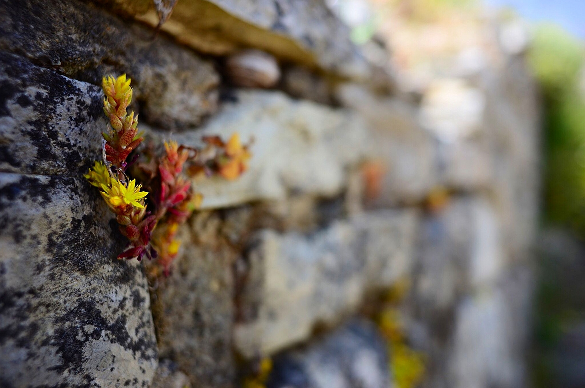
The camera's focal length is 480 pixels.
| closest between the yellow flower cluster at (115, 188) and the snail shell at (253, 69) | the yellow flower cluster |
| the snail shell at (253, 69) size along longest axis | 2.9 cm |
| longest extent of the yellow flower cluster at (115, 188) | 2.3 cm |
